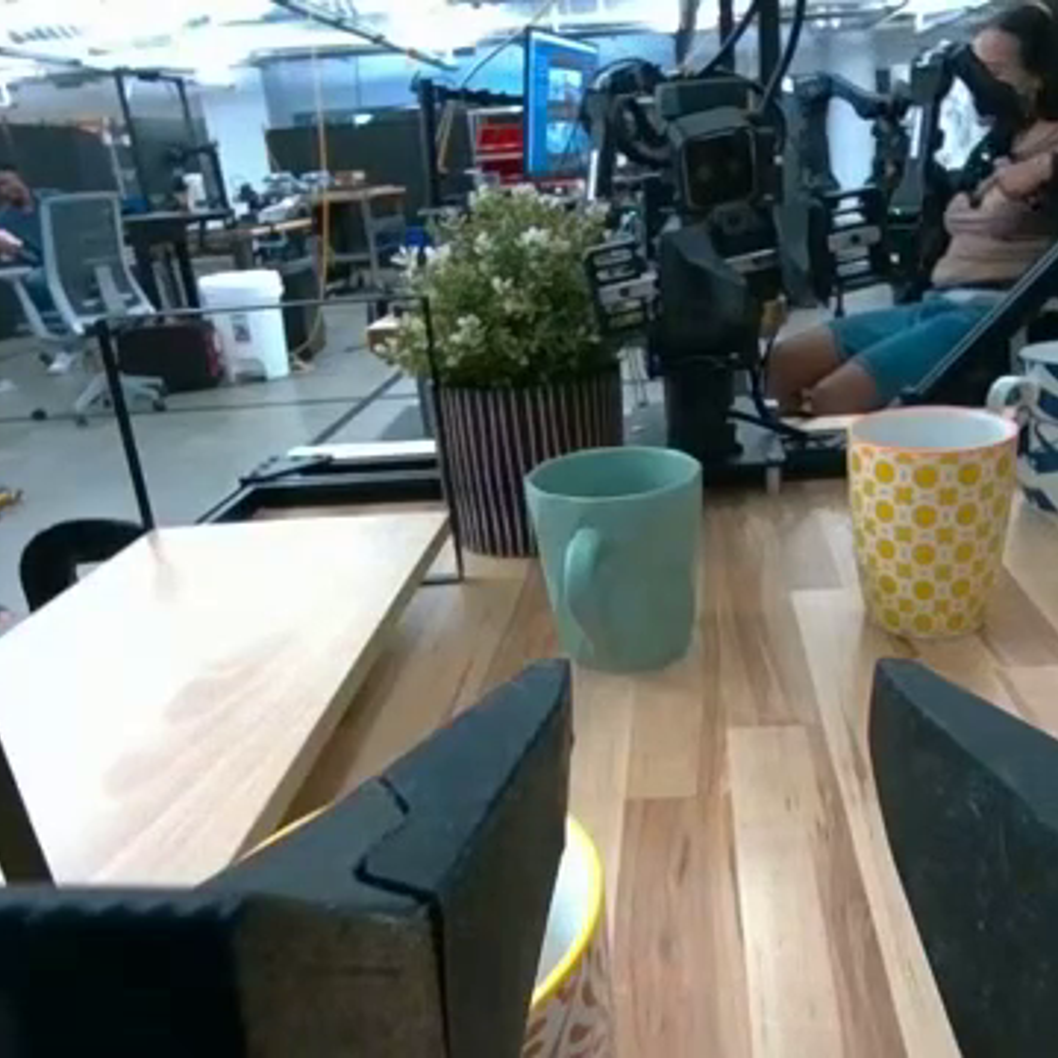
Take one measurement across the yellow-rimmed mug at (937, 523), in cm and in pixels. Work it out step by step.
Physical size ~ 7.5 cm
Endpoints: (853, 523), (1006, 523)
Size in the image = 1006 - 853 = 153 px
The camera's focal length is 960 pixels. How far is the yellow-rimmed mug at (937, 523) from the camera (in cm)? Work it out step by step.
Depth = focal length * physical size / size in the image = 960 * 7.5 / 153 = 47.1 cm
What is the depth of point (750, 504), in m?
0.69
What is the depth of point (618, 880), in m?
0.34
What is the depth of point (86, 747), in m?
0.36
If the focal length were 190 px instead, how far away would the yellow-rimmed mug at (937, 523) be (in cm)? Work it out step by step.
Depth = focal length * physical size / size in the image = 190 * 7.5 / 153 = 9.3 cm
